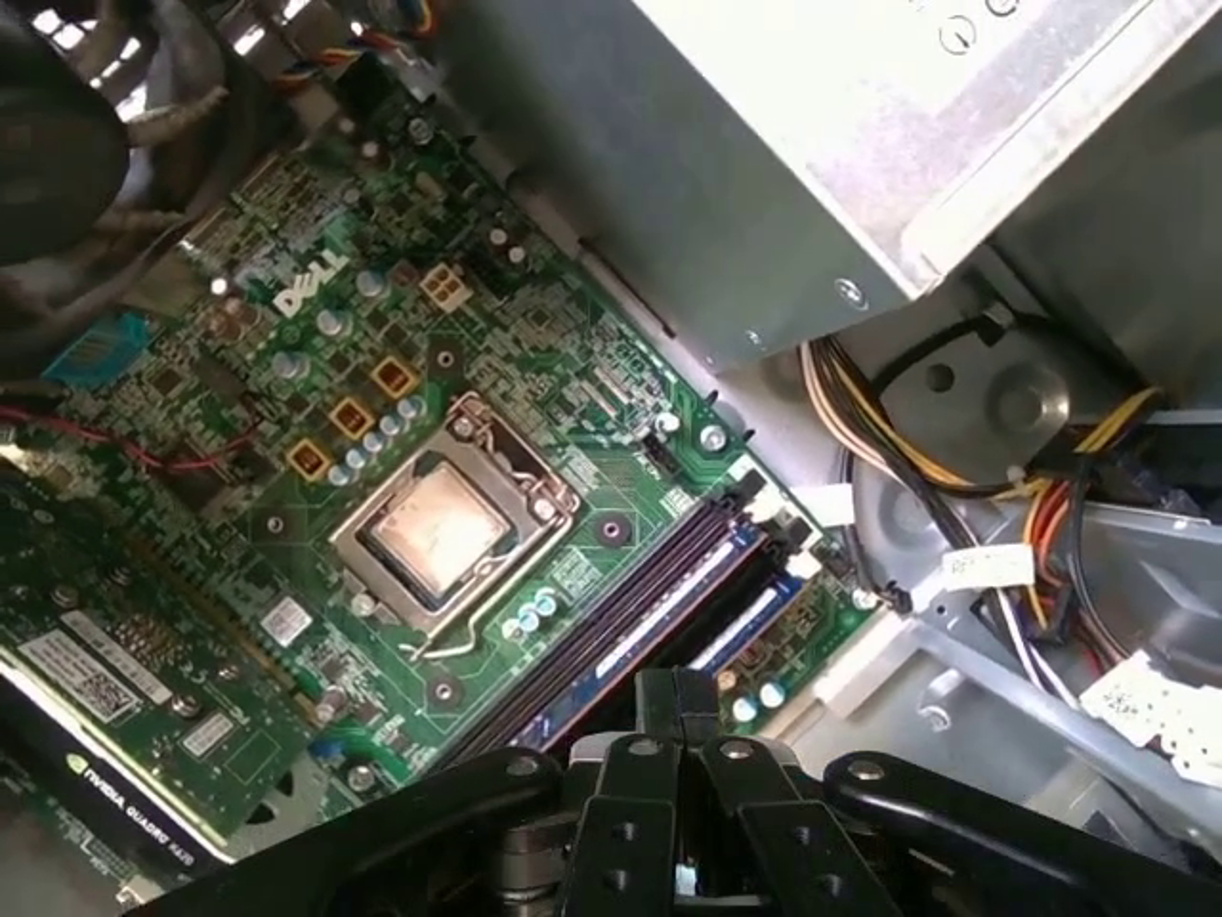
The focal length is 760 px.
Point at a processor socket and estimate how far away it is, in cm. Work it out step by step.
Location: (468, 514)
Edge pixels: (382, 602), (529, 447)
Apparent span = √((529 − 382)² + (602 − 447)²) = 214 px
Physical span ≈ 6.7 cm
Distance = focal length × physical span / apparent span = 760 × 6.7 / 214 = 23.8 cm
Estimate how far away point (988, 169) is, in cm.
9.8
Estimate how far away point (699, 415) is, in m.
0.24
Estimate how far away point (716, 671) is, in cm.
22.1
